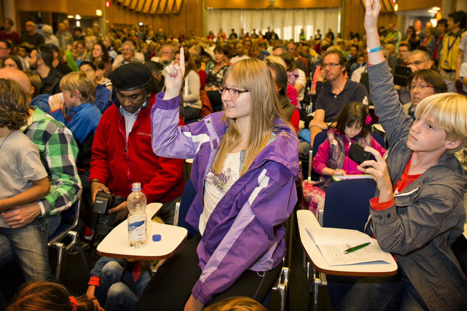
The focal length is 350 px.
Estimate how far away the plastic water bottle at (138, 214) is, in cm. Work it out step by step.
Edges: (136, 182), (138, 247)
Real span across the view ≈ 30.3 cm
Apparent span = √((138 − 136)² + (247 − 182)²) = 65 px
Distance from the camera = focal length × real span / apparent span = 350 × 30.3 / 65 = 163.2 cm
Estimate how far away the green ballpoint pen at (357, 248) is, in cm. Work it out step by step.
Edges: (344, 252), (370, 243)
Real span across the view ≈ 12.0 cm
Apparent span = √((370 − 344)² + (252 − 243)²) = 28 px
Distance from the camera = focal length × real span / apparent span = 350 × 12.0 / 28 = 150.0 cm
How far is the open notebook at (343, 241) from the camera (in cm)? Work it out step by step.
Edges: (306, 229), (393, 261)
Real span across the view ≈ 41.1 cm
Apparent span = √((393 − 306)² + (261 − 229)²) = 93 px
Distance from the camera = focal length × real span / apparent span = 350 × 41.1 / 93 = 154.7 cm
